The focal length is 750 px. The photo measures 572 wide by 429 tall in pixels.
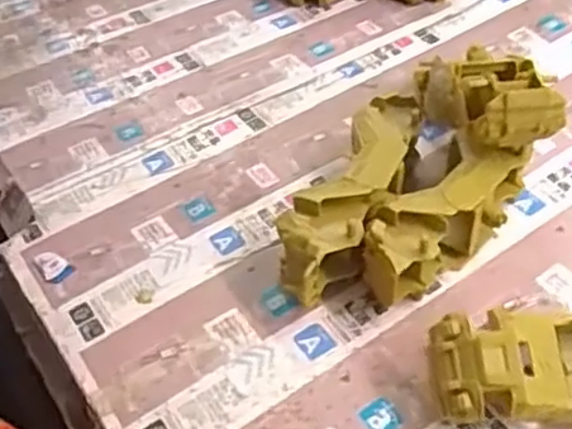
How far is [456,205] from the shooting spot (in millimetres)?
467

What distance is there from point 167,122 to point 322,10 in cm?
21.3

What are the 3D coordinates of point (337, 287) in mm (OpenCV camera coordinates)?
(31, 45, 485)

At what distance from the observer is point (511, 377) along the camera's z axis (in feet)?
1.28

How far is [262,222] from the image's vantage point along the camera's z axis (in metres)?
0.53

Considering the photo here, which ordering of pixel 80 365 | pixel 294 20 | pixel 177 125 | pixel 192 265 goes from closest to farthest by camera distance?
pixel 80 365 → pixel 192 265 → pixel 177 125 → pixel 294 20

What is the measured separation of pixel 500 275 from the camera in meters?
0.50

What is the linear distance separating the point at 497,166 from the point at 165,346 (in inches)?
9.29

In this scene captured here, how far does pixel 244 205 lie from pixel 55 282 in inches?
5.51

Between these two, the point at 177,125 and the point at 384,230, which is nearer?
the point at 384,230

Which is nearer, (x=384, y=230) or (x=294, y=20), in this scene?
(x=384, y=230)

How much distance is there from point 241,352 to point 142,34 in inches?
14.67

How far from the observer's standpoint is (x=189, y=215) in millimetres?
535

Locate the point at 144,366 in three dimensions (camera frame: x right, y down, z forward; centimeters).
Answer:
(-8.4, 8.8, 45.1)

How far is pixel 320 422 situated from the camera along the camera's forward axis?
1.407ft

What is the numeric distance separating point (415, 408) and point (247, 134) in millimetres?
256

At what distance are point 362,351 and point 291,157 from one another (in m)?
0.17

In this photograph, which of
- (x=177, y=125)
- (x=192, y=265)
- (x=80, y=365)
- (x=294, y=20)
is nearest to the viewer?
(x=80, y=365)

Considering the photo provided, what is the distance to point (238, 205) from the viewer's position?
54.1 centimetres

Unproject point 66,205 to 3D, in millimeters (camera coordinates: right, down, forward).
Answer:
(-161, -8, 542)

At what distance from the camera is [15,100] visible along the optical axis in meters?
0.63

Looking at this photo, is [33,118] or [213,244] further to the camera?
[33,118]

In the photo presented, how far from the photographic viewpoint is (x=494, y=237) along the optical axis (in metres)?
0.52
